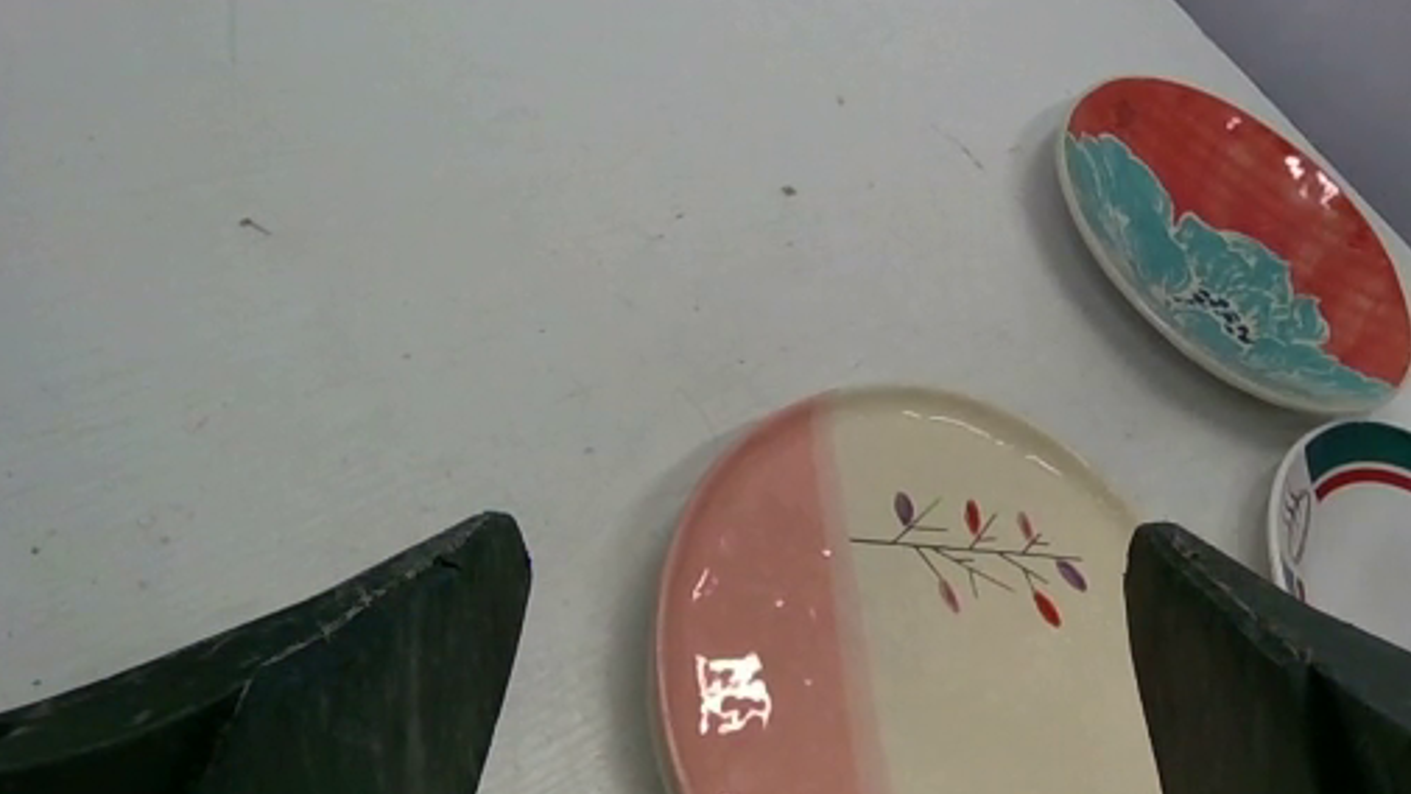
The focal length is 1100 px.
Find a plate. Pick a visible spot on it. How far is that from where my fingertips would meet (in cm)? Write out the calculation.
Where the fingertips would meet: pixel (819, 545), depth ≈ 14.9 cm
Plate: pixel (1255, 264), depth ≈ 57.3 cm
Forward = object depth − fingertip depth = 57.3 − 14.9 = 42.4 cm
Right of the fingertips ≈ 21.3 cm
Down from the fingertips ≈ -9.9 cm
Straight-line distance = √(forward² + right² + down²) = √(42.4² + 21.3² + (-9.9)²) = 48.5 cm
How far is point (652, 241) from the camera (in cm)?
42.4
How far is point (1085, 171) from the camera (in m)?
0.536
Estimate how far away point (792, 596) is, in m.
0.342
